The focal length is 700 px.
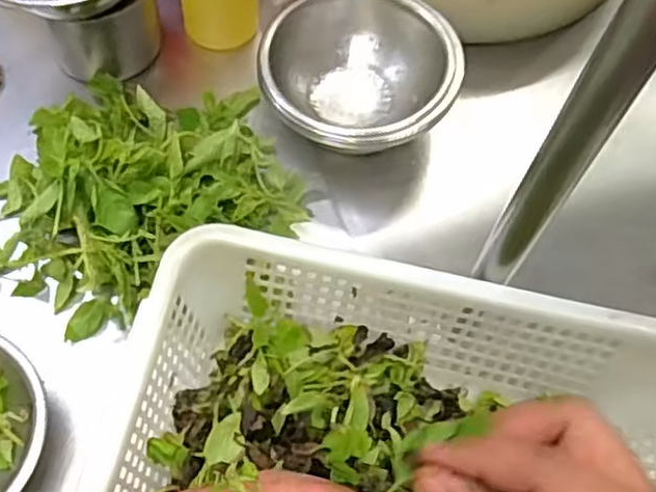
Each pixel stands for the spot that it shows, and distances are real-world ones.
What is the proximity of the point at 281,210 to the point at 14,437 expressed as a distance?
0.269 meters

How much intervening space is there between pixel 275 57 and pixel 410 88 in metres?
0.119

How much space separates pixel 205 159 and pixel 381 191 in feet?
0.551

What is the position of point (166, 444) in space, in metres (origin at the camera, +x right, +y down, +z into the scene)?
(-0.105, 0.128, 0.435)

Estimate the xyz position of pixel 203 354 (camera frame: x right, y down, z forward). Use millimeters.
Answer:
(-92, 80, 503)

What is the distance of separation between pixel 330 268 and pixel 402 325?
7.2 centimetres

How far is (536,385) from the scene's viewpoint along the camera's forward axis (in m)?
0.516

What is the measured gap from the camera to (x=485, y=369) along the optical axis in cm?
52.1

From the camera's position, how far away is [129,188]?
52.2 centimetres

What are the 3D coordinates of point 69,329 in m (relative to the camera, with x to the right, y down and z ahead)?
(-0.203, 0.065, 0.526)

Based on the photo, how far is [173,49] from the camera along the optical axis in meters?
0.680

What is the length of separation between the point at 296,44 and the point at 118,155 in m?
0.190

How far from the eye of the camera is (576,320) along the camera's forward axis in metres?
0.465

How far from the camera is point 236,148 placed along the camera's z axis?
568mm

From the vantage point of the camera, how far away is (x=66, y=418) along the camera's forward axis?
0.491 m

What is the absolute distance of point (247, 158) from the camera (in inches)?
22.52

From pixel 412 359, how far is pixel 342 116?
23.5 cm

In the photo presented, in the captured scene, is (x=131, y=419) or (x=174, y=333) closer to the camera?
(x=131, y=419)

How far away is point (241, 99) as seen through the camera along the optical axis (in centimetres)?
64.6

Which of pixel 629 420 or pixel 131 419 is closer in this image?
pixel 131 419
